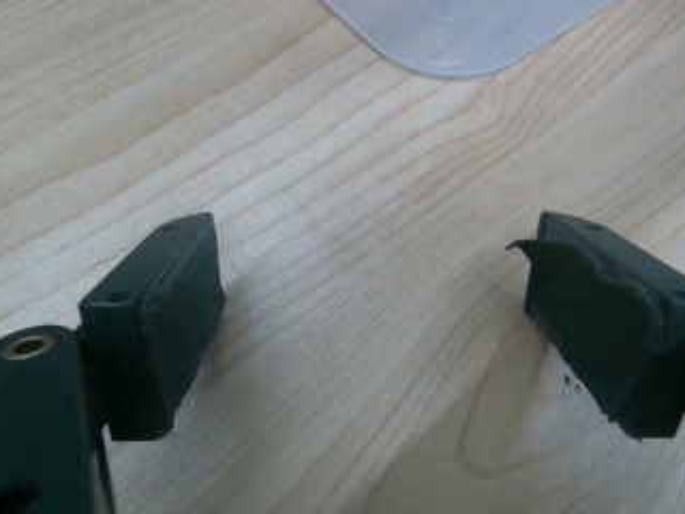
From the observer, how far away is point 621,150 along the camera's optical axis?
125 millimetres

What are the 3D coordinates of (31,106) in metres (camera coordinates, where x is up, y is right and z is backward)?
(0.042, -0.088, -0.130)

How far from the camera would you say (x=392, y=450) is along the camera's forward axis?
94 mm

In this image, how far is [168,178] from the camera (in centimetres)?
12.0

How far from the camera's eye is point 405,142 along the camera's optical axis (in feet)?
0.411

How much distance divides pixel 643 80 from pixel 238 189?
121 mm

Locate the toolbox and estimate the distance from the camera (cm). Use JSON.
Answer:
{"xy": [467, 33], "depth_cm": 14.2}

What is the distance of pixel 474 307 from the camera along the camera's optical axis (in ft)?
0.350

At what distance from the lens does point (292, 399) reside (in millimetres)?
98

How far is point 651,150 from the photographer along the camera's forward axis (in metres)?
0.125

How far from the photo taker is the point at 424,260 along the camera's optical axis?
11.1cm

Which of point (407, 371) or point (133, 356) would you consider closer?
point (133, 356)

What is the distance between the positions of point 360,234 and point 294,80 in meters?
0.053

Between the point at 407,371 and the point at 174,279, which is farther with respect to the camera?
the point at 407,371

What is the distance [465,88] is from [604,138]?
40 mm

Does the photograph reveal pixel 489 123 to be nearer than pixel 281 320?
No

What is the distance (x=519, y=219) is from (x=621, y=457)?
5.6cm

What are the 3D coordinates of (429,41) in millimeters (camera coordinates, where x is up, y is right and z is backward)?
(65, 26, -140)
